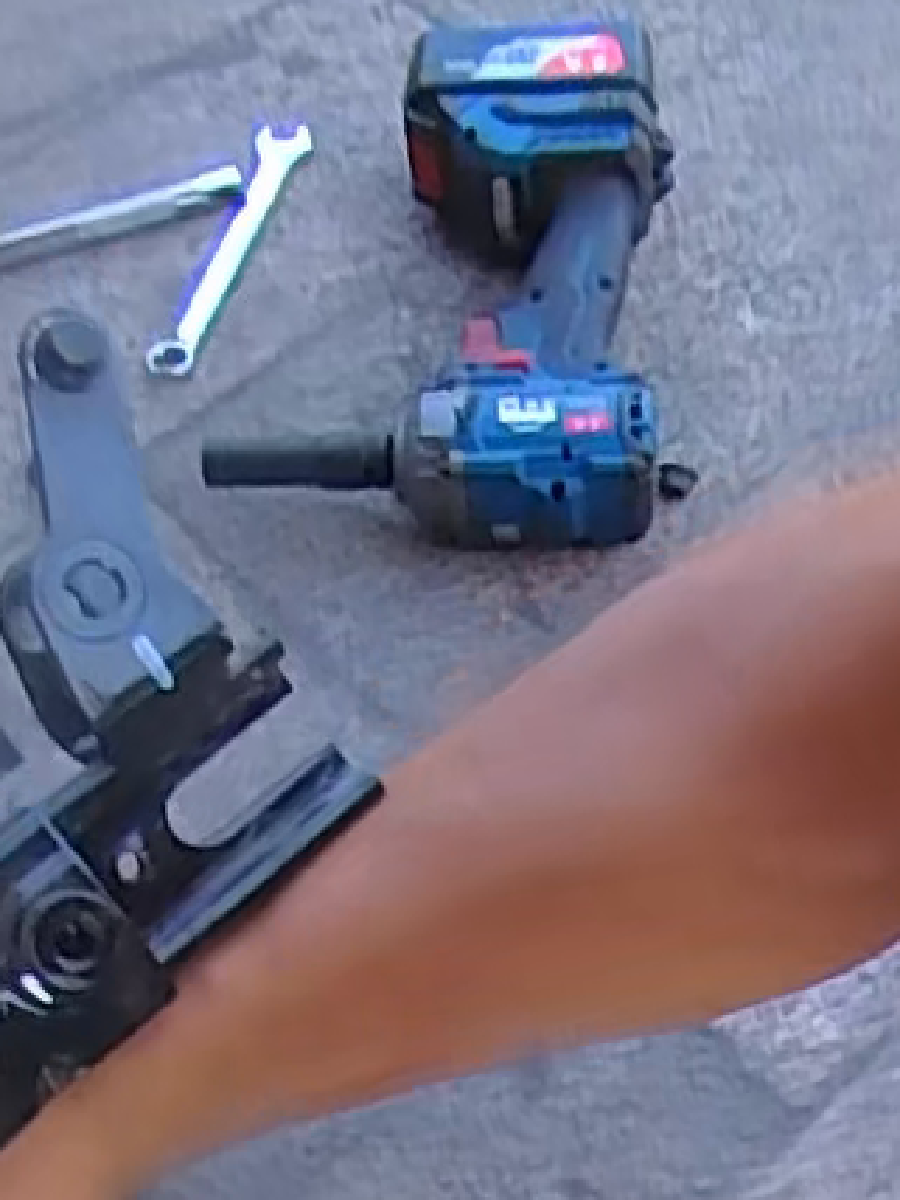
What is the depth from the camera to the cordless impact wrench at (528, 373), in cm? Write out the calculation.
Edges: (447, 24), (447, 543)
Actual size parallel to the image plane ≈ 22.6 cm
Size in the image = 543 - 24 = 519 px
Focal length ≈ 1680 px
Distance from the camera = focal length · actual size / size in the image = 1680 · 22.6 / 519 = 73.2 cm
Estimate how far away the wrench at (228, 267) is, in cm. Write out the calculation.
Edges: (298, 127), (159, 379)
Actual size parallel to the image plane ≈ 13.9 cm
Size in the image = √((298 - 159)² + (379 - 127)²) = 288 px
Distance from the camera = focal length · actual size / size in the image = 1680 · 13.9 / 288 = 81.1 cm
